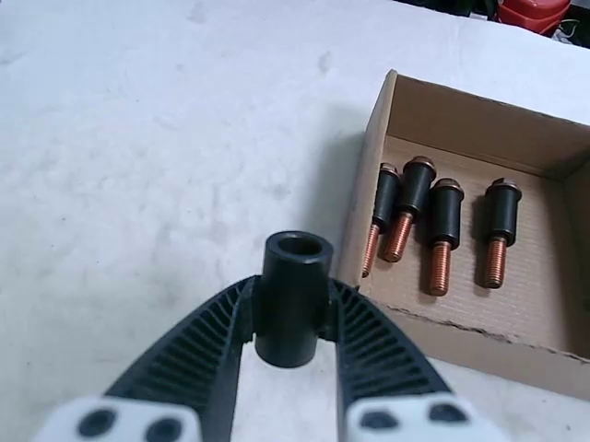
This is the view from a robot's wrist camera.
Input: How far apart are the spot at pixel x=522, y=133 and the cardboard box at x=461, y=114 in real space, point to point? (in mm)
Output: 40
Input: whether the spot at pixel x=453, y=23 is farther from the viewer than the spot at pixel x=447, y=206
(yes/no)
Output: Yes
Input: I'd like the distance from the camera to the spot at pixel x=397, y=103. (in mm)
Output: 263
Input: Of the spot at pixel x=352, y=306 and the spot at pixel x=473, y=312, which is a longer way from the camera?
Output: spot at pixel x=473, y=312
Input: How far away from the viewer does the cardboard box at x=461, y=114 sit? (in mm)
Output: 259
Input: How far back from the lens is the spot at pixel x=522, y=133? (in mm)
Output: 260
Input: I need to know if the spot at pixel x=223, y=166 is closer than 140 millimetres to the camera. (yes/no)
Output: No
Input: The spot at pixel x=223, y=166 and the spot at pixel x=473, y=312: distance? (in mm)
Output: 166
